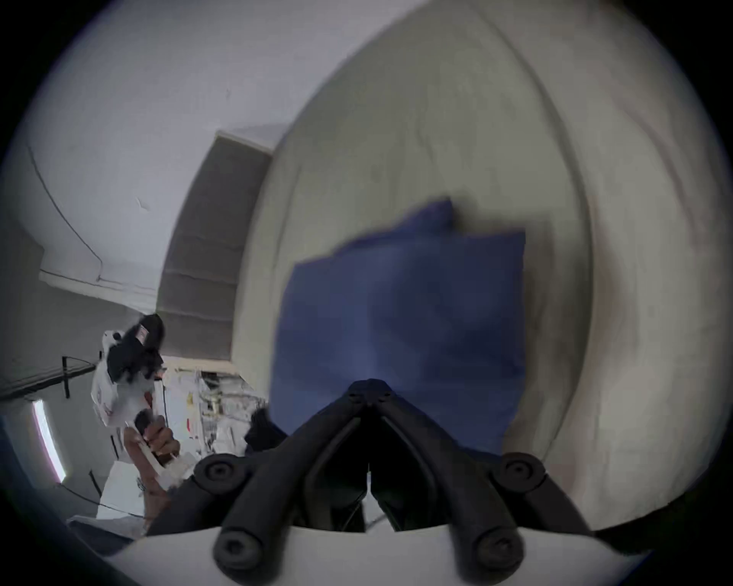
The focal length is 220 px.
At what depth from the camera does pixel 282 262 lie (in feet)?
1.242

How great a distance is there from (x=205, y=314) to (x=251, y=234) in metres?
0.377

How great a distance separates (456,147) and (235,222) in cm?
99.4

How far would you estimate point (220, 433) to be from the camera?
6.527 ft

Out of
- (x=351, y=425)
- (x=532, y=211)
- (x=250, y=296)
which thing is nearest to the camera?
(x=351, y=425)

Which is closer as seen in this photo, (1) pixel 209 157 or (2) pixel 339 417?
(2) pixel 339 417

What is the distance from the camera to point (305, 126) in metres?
0.529

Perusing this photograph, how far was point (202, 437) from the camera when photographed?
0.786 meters

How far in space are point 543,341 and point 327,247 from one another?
235mm

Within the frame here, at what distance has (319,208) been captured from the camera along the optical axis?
0.985ft

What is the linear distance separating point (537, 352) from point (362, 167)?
0.253 metres

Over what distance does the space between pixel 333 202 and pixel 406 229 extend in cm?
15.2

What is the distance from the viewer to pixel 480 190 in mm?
124

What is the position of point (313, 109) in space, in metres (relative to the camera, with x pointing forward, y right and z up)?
(0.530, -0.173, 0.605)

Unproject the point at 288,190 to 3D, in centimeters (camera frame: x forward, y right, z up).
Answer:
(45.3, -18.2, 24.1)

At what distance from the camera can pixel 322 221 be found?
284 millimetres

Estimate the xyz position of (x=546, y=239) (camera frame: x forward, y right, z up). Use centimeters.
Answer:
(9.0, 9.9, 3.0)

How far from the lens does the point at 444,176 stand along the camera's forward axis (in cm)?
14.7

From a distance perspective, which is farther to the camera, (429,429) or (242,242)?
(242,242)

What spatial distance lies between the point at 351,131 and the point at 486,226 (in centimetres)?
28.6

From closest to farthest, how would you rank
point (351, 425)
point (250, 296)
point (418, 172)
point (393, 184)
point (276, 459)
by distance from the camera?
point (276, 459)
point (351, 425)
point (418, 172)
point (393, 184)
point (250, 296)

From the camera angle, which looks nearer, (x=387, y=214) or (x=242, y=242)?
(x=387, y=214)

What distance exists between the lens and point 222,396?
1.762 meters
